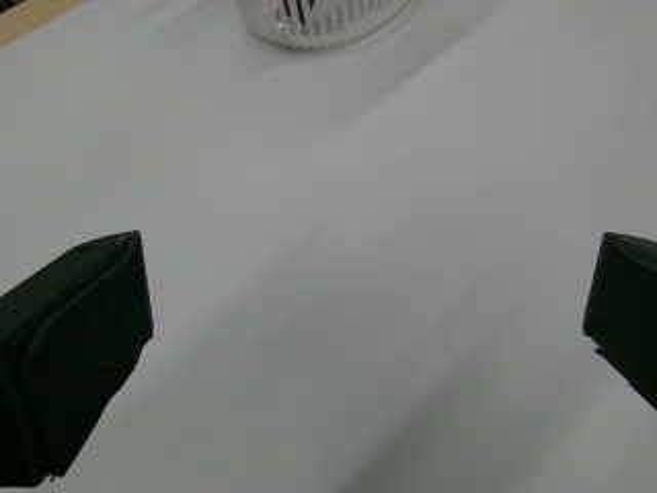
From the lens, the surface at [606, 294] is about 0.084 meters away.
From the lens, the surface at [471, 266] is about 0.189 meters away.
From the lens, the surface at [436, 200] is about 0.209 meters away.
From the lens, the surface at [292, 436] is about 0.164 meters away.
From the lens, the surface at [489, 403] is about 0.161 meters away.
